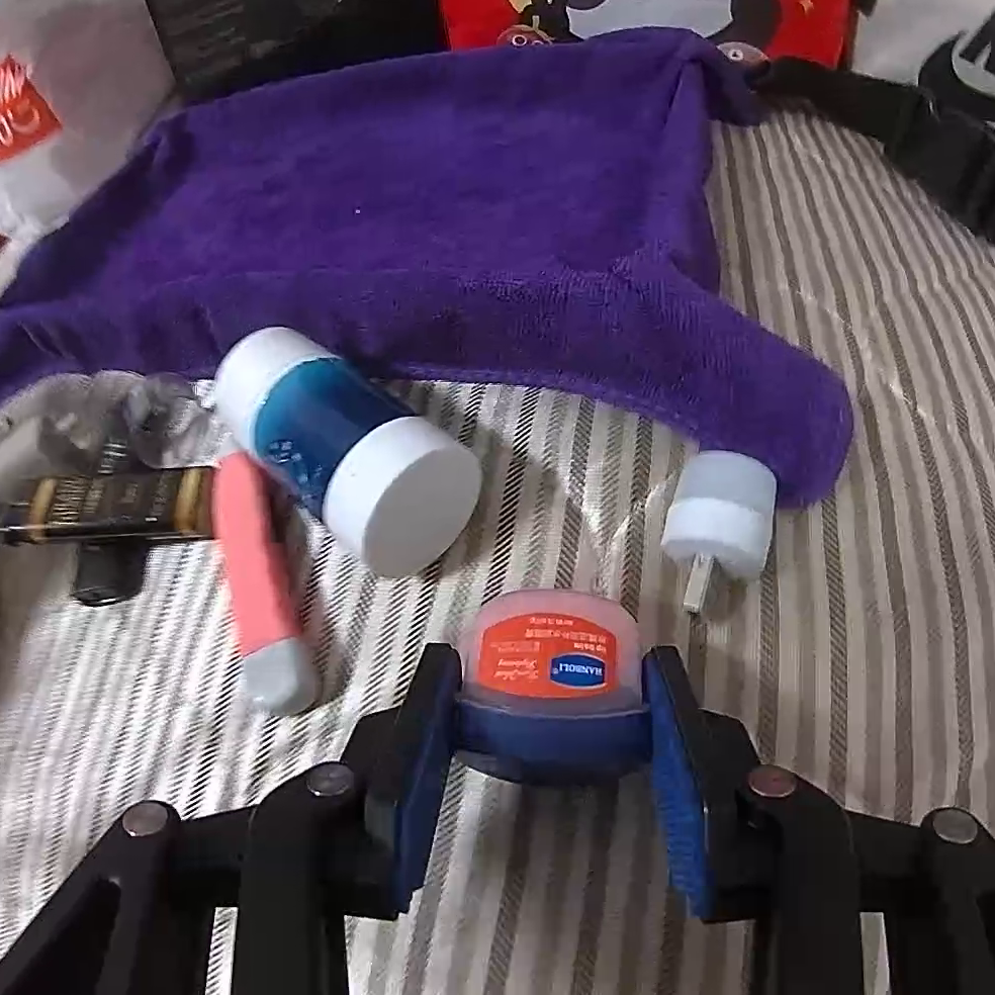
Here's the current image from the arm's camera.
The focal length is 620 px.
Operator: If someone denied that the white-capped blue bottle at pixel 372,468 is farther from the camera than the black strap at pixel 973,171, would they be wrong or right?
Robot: right
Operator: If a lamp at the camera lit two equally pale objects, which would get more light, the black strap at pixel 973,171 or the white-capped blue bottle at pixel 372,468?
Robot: the white-capped blue bottle
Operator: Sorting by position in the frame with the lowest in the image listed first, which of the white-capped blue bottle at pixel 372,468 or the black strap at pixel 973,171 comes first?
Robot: the white-capped blue bottle
